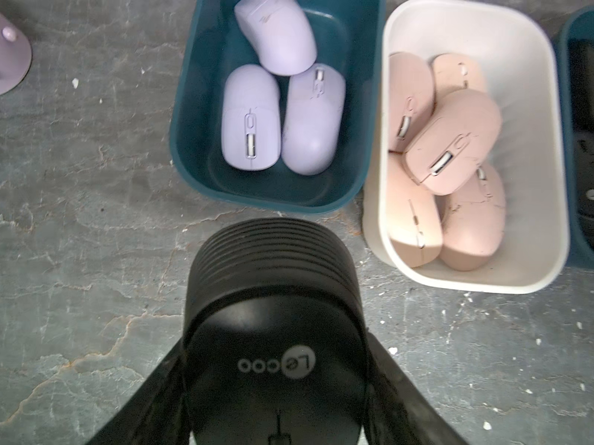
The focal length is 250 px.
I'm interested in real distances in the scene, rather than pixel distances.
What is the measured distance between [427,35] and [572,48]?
0.480ft

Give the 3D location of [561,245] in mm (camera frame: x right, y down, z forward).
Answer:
(212, 17, 219)

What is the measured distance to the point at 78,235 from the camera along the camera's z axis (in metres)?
0.23

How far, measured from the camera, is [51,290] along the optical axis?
0.742 ft

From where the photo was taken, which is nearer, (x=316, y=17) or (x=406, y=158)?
(x=406, y=158)

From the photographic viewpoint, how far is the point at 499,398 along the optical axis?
0.27 m

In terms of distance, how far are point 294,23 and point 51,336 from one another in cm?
36.4

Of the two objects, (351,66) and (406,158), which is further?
(351,66)

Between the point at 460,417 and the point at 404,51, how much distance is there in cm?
35.5

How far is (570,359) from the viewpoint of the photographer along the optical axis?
0.937 ft

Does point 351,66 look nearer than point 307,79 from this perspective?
No

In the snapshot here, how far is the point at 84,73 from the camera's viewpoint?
0.820 feet

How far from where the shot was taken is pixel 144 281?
238 mm

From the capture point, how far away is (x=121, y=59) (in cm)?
25.6

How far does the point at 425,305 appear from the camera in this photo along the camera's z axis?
0.27m

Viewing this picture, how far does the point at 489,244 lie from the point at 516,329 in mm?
101

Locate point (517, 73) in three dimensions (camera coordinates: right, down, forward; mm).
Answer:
(222, -141, 264)
